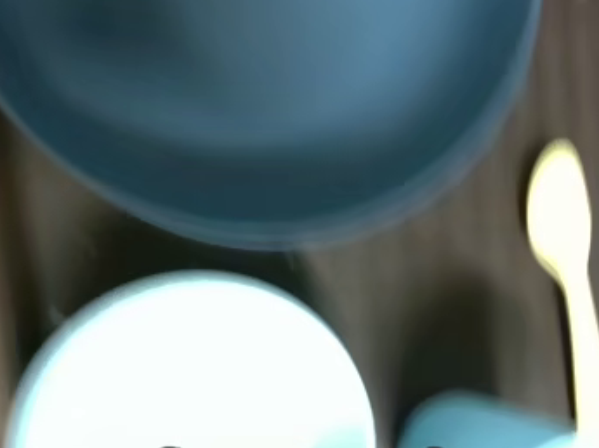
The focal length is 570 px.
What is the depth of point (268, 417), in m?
0.232
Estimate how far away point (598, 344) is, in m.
0.274
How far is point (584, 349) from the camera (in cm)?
27.3
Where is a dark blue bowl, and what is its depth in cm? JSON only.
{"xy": [268, 99], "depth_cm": 23.2}
